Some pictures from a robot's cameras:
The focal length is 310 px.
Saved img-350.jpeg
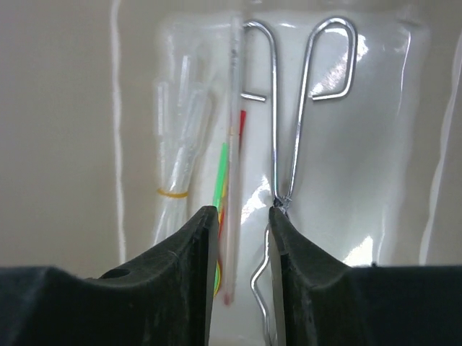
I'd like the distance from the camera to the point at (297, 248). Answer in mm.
It's about 91 mm away.
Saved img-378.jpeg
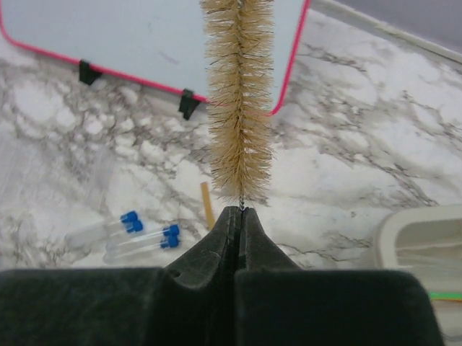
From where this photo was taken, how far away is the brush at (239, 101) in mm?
Looks like 119 mm.
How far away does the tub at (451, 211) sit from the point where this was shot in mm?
Somewhere near 222 mm.
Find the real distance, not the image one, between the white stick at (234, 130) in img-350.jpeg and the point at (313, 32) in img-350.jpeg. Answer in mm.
approx 76 mm
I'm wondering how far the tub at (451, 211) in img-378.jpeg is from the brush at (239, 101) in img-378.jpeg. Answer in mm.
Just about 200 mm.
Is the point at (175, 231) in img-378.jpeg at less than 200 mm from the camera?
nope
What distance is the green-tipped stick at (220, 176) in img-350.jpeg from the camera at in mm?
Estimated at 218 mm.
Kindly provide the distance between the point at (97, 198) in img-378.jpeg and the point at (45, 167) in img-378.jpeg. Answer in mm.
The distance is about 84 mm.
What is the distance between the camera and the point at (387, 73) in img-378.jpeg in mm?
Somewhere near 446 mm.
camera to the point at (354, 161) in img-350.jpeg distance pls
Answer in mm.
Roughly 192 mm.
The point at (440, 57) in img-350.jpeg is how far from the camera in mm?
I'd estimate 157 mm.
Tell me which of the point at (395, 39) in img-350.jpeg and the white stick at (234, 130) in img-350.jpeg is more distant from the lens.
It would be the white stick at (234, 130) in img-350.jpeg.
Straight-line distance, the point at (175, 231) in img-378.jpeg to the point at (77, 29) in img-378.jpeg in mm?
~298 mm
